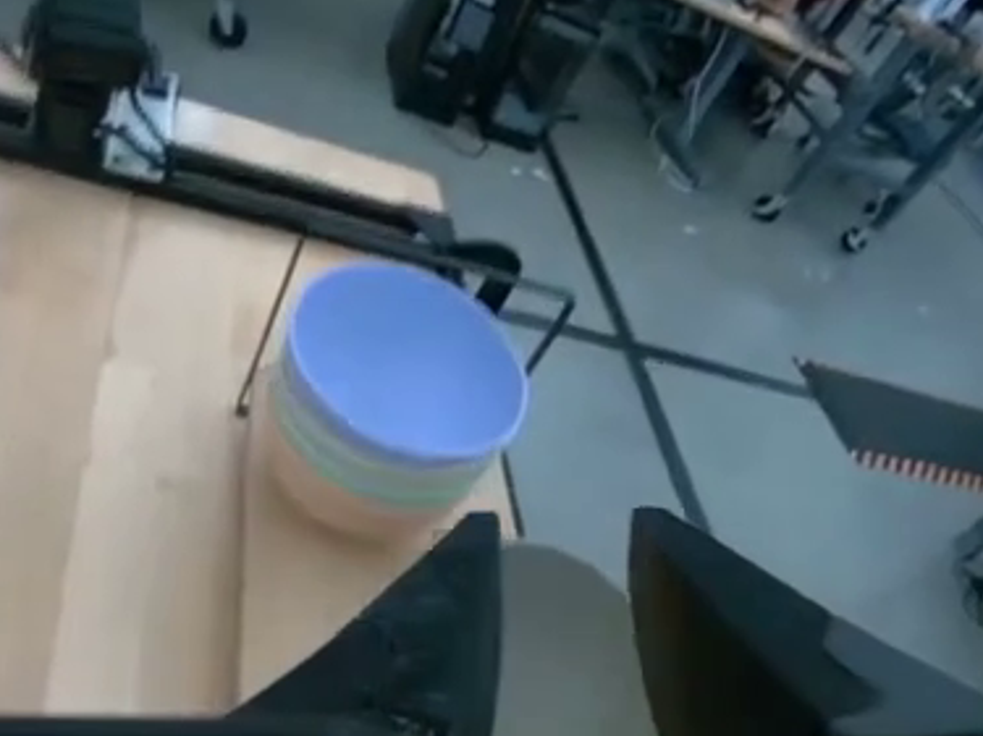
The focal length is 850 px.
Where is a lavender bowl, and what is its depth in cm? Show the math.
Pixel: (402, 368)
Endpoints: (292, 311), (517, 424)
Apparent span = √((517 − 292)² + (424 − 311)²) = 252 px
True span ≈ 14.4 cm
Depth = focal length × true span ÷ apparent span = 850 × 14.4 ÷ 252 = 48.6 cm
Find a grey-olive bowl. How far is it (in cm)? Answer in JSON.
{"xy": [554, 711], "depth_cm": 40.4}
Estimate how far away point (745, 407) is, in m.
2.669
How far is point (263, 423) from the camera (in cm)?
58.9
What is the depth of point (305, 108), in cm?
280.7
